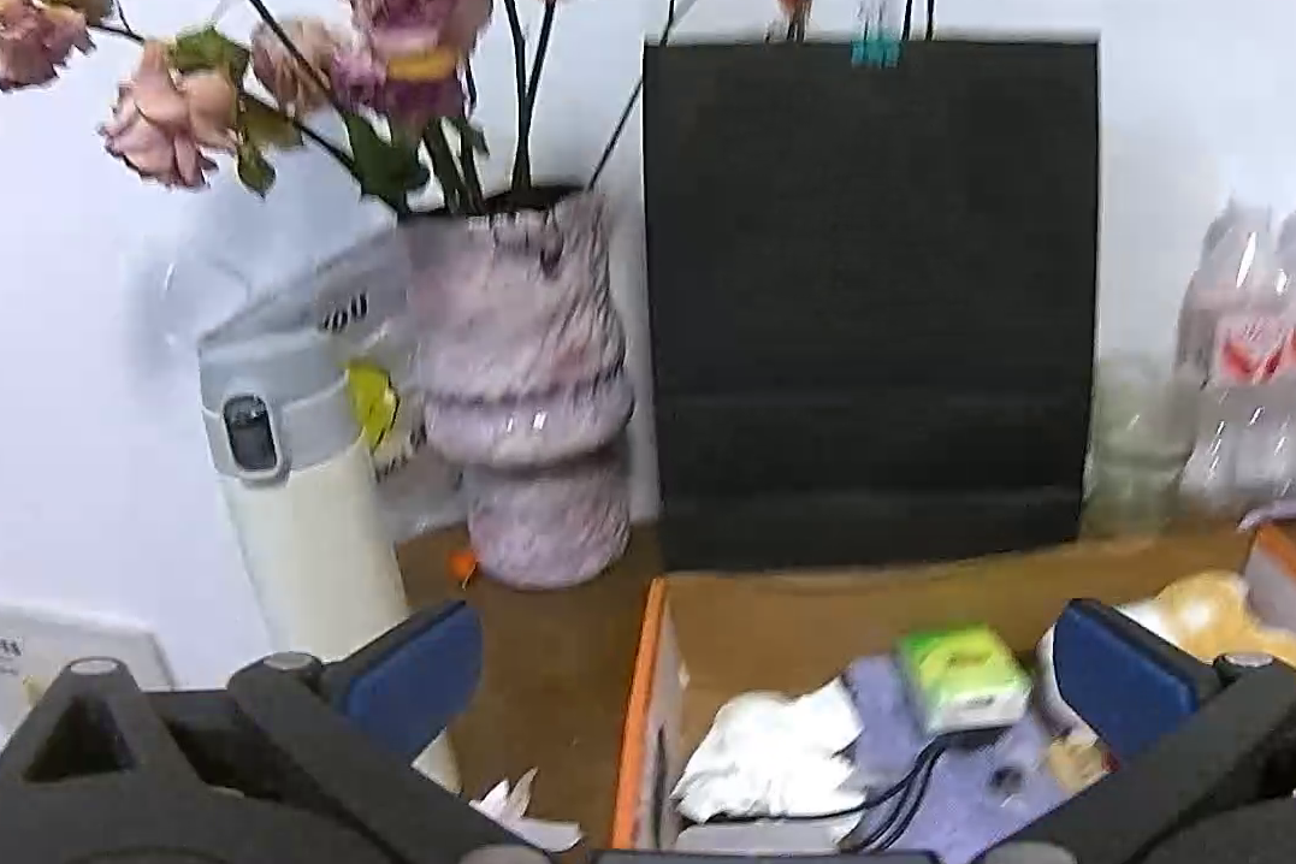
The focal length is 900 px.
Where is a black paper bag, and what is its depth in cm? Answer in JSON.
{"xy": [870, 248], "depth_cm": 48.2}
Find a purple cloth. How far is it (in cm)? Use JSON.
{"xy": [964, 812], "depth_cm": 35.3}
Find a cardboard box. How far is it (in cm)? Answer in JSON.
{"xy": [716, 639], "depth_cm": 44.3}
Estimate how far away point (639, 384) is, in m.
0.583
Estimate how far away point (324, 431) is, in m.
0.296
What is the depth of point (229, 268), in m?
0.540
